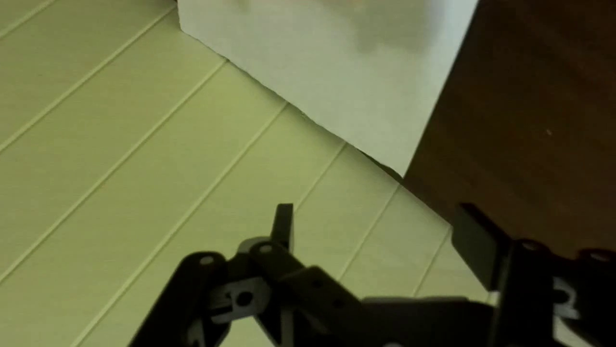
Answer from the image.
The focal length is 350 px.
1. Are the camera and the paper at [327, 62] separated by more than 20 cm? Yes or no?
Yes
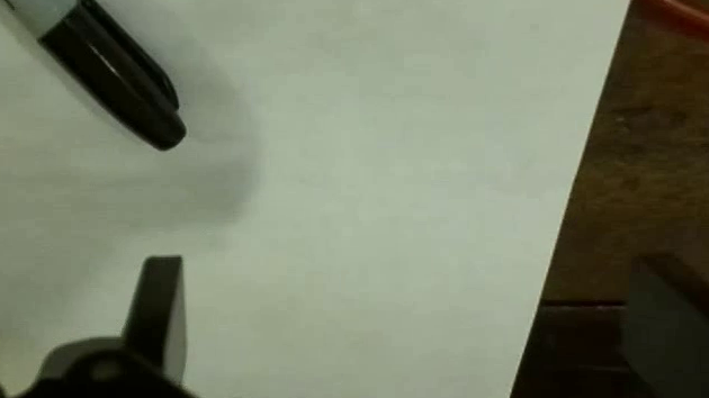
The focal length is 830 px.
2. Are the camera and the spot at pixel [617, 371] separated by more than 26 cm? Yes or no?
Yes
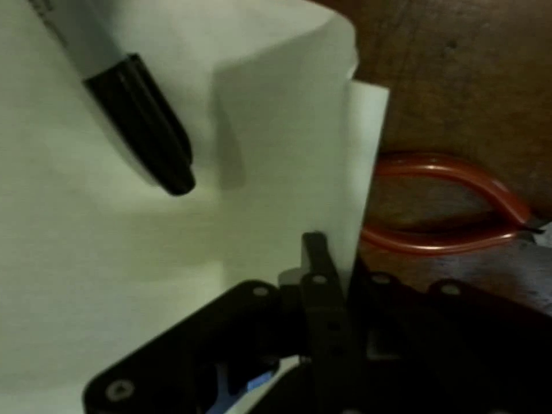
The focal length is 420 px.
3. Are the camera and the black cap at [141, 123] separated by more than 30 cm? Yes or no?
No
